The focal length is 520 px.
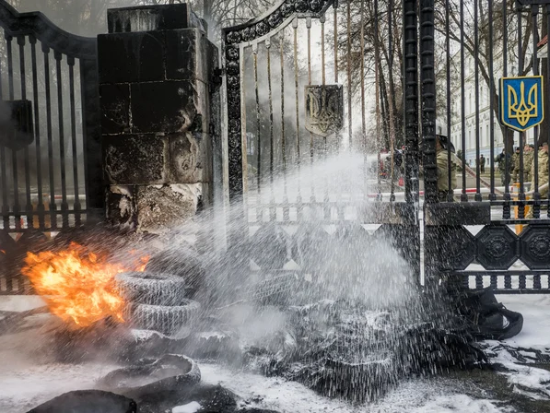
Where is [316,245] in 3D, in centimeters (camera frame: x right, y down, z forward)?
(42, 40, 534)

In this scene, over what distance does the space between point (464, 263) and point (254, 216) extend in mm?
2189

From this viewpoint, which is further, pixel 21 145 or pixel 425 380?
pixel 21 145

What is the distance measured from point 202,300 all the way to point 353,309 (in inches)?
60.1

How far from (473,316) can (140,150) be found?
141 inches

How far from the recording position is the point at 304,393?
367 cm

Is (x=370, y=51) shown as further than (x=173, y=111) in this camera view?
Yes

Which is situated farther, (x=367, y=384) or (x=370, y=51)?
(x=370, y=51)

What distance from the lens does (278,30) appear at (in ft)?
17.6

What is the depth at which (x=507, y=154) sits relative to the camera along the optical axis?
4.83m

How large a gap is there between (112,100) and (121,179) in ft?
2.60

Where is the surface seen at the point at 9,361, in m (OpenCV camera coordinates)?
(-2.22, 1.30, 4.36)

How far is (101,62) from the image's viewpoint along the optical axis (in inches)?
206

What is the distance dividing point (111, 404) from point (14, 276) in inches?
148

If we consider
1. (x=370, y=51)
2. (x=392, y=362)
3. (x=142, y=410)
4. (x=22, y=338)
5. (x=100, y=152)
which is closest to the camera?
(x=142, y=410)

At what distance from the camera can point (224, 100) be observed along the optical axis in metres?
5.54

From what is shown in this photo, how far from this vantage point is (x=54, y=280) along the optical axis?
5475mm

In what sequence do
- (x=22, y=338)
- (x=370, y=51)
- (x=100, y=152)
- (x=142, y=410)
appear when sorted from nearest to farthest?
1. (x=142, y=410)
2. (x=22, y=338)
3. (x=100, y=152)
4. (x=370, y=51)

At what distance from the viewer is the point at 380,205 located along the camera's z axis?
519cm

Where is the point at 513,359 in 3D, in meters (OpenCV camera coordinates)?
(1.90, 1.21, 4.15)

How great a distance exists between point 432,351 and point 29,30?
18.0 ft

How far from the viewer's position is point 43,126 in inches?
863

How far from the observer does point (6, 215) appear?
20.1 ft
